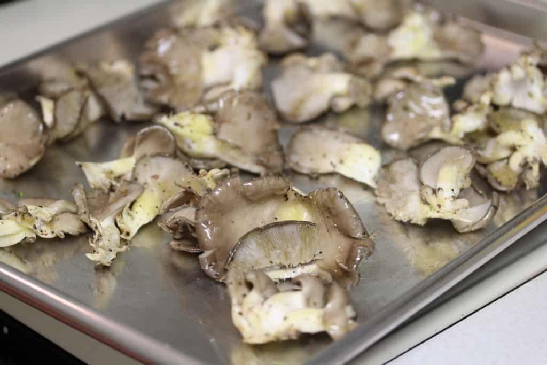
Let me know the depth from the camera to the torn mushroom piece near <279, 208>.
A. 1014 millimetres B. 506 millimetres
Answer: B
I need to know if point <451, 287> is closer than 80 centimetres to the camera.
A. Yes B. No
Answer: A
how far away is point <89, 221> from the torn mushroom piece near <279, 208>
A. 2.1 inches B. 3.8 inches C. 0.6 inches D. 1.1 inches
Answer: B
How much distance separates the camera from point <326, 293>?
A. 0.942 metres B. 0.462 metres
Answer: B
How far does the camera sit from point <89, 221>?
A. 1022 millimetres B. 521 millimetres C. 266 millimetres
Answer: B
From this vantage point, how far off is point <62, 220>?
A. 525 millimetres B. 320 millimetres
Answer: A
